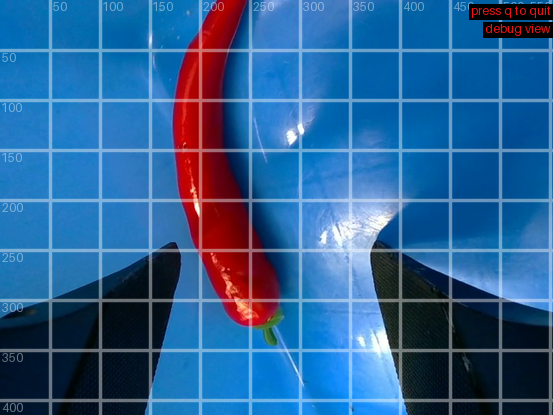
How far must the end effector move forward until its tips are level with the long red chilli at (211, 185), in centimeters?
2.2

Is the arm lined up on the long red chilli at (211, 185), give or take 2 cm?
no

